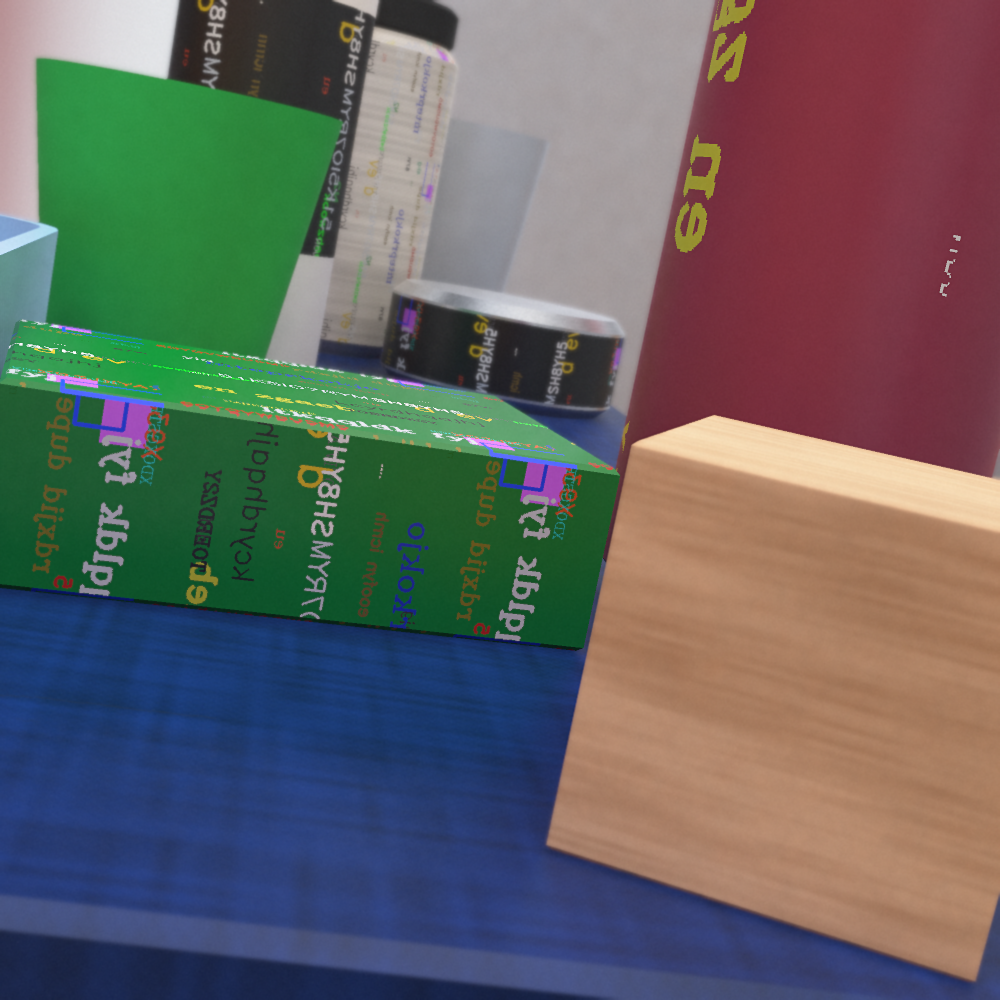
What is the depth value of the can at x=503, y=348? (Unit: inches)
19.8
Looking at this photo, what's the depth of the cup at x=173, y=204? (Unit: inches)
14.4
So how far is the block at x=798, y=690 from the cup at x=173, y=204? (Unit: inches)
10.3
